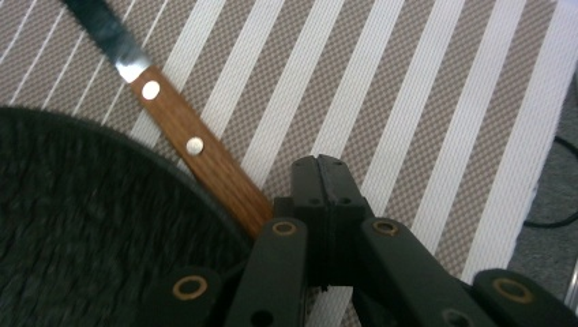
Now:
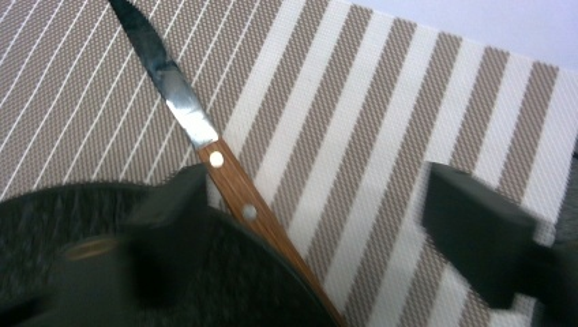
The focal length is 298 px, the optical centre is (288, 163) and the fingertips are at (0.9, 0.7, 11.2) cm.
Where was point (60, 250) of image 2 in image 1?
out of view
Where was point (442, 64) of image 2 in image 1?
out of view
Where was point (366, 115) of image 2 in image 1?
[332, 48]
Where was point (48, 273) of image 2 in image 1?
out of view
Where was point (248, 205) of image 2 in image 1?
[193, 137]
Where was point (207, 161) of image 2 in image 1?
[140, 92]
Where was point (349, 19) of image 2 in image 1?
out of view
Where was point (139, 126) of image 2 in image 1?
[61, 59]
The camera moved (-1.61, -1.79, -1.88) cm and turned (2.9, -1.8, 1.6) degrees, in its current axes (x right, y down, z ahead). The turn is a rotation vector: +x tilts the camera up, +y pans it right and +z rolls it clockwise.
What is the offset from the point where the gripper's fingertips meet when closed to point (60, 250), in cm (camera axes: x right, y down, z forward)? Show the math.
Match in image 1: out of view, so can't triangulate
Estimated depth: about 11.8 cm
Right of the camera = (x - centre x) * depth / focal length = (60 - 288) * 11.8 / 298 = -9.0 cm
Down from the camera = (y - centre y) * depth / focal length = (250 - 163) * 11.8 / 298 = 3.4 cm
Offset = (right, down, depth) - fingertips = (-9.0, 3.4, 11.8) - (0.9, 0.7, 11.2) = (-9.9, 2.7, 0.6) cm
Would closing now pinch that exact spot? no
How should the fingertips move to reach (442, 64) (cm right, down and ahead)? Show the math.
Match in image 1: out of view, so can't triangulate
Estimated depth: about 14.1 cm
Right of the camera = (x - centre x) * depth / focal length = (442 - 288) * 14.1 / 298 = 7.3 cm
Down from the camera = (y - centre y) * depth / focal length = (64 - 163) * 14.1 / 298 = -4.7 cm
Offset = (right, down, depth) - fingertips = (7.3, -4.7, 14.1) - (0.9, 0.7, 11.2) = (6.4, -5.4, 2.9) cm
Would closing now pinch that exact spot? no
